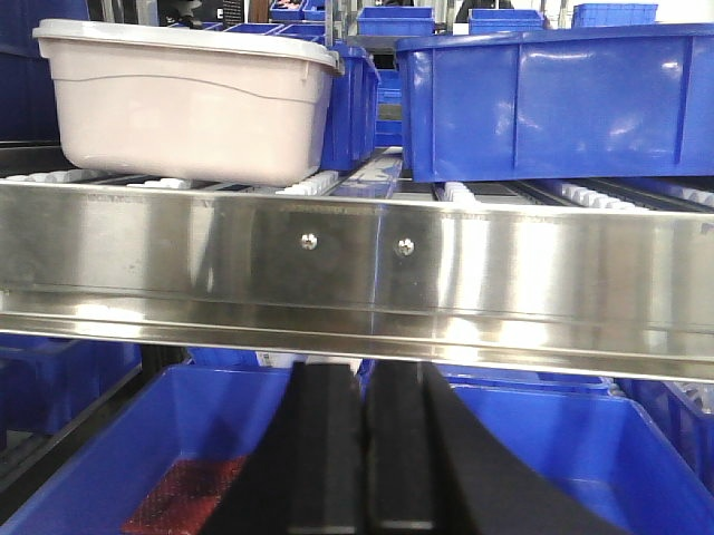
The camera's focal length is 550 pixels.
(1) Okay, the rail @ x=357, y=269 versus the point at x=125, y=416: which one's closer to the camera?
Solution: The rail @ x=357, y=269.
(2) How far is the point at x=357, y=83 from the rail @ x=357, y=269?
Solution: About 53.1 cm.
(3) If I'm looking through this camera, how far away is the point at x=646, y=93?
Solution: About 63.9 cm.
